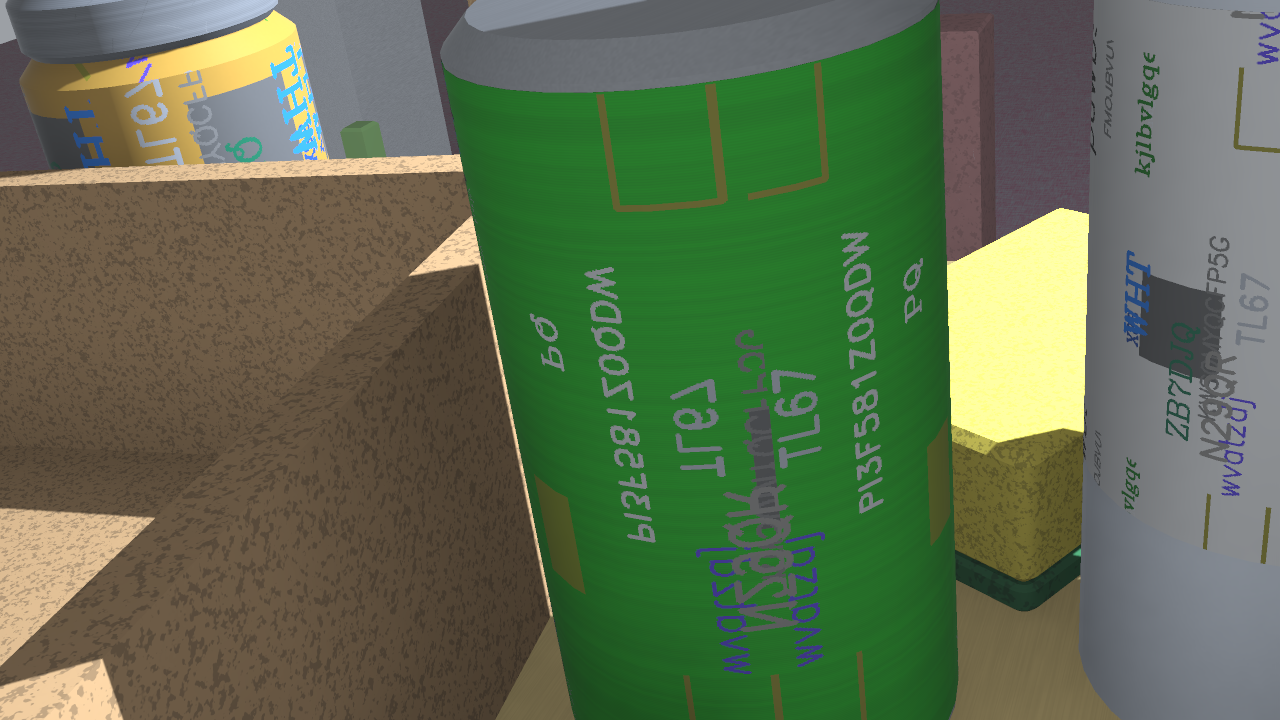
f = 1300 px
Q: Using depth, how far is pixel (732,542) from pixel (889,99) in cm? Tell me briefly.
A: Approximately 6.0 cm.
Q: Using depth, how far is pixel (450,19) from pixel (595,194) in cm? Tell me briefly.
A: Approximately 454.6 cm.
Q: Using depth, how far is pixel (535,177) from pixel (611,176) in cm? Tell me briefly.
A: Approximately 1.1 cm.
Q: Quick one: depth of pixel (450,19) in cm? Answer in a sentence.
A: It's 450.1 cm away.
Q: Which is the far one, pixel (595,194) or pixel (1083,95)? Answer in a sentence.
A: Pixel (1083,95) lies farther out.
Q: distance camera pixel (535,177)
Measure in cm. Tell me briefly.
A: Close to 15.7 cm.
